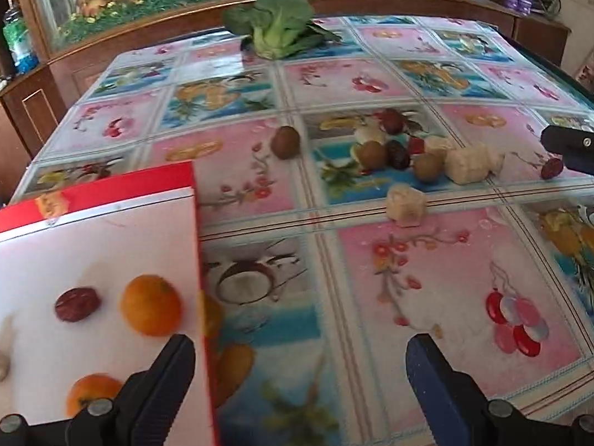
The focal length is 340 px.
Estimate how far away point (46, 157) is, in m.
0.292
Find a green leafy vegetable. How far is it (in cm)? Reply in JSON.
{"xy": [277, 23], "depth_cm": 37.4}
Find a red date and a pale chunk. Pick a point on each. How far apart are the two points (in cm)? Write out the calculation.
Red date: at (77, 305), depth: about 16.0 cm
Pale chunk: at (405, 206), depth: about 19.7 cm
Difference in the image plane: about 19.7 cm
Depth difference = 19.7 - 16.0 = 3.7 cm
Total distance = sqrt(difference in the image plane^2 + depth difference^2) = sqrt(19.7^2 + 3.7^2) = 20.0 cm
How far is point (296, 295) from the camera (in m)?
0.181
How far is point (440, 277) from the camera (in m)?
0.181
